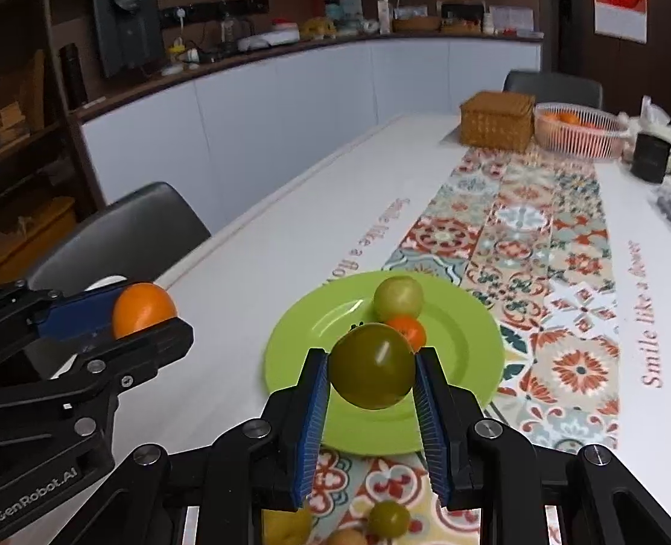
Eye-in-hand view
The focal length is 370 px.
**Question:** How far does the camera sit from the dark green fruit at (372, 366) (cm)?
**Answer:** about 10.7 cm

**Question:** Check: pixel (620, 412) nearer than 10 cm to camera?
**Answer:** nope

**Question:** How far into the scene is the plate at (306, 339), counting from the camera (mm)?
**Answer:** about 371 mm

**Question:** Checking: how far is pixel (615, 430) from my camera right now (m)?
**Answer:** about 0.230 m

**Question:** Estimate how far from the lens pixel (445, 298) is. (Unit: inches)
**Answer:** about 14.9 in

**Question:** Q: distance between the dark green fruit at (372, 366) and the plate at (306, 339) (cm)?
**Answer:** about 26.9 cm

